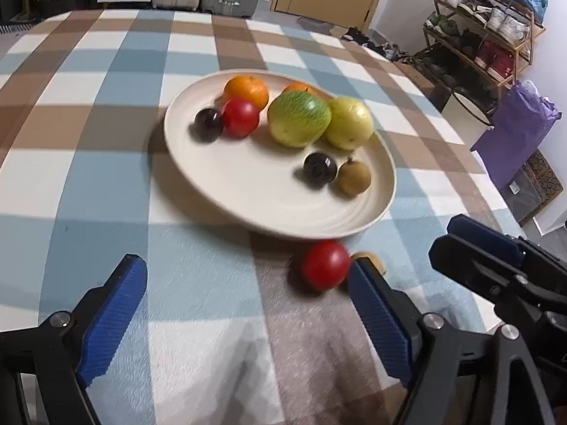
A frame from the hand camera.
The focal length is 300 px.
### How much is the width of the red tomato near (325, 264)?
Width-wise, the red tomato near (325, 264) comes in at 3.1 centimetres.

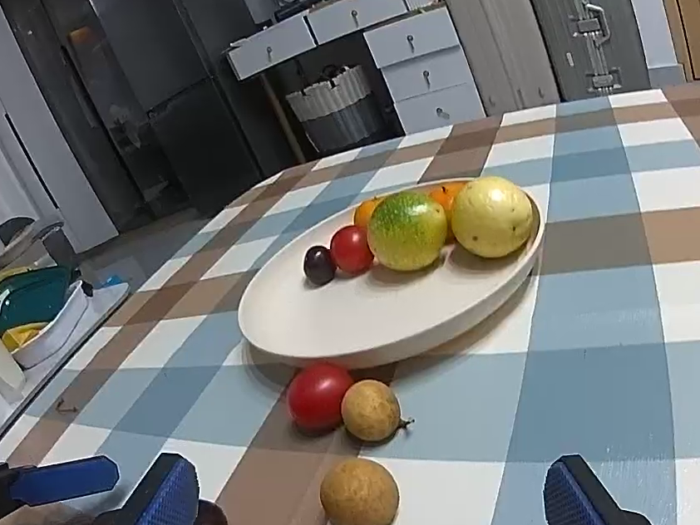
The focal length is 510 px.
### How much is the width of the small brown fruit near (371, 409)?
Width-wise, the small brown fruit near (371, 409) comes in at 2.3 centimetres.

